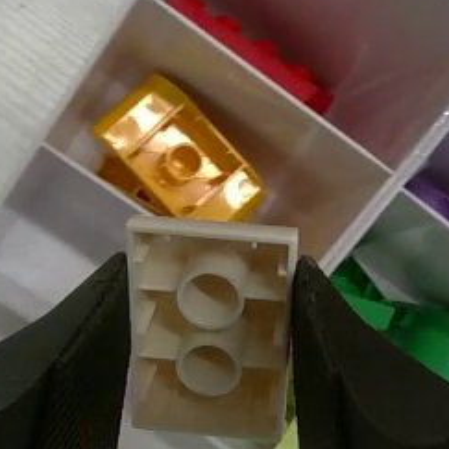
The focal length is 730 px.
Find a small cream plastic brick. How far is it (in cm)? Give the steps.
Location: (211, 283)
Endpoints: (197, 433), (213, 222)
Span in the image = sqrt((213 - 197)**2 + (433 - 222)**2) = 212 px
Physical span ~ 4.3 cm
Depth = focal length * physical span / span in the image = 730 * 4.3 / 212 = 14.8 cm
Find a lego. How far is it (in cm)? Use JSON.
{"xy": [165, 146], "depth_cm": 25.6}
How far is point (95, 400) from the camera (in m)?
0.105
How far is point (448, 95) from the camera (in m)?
0.219
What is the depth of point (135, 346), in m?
0.143
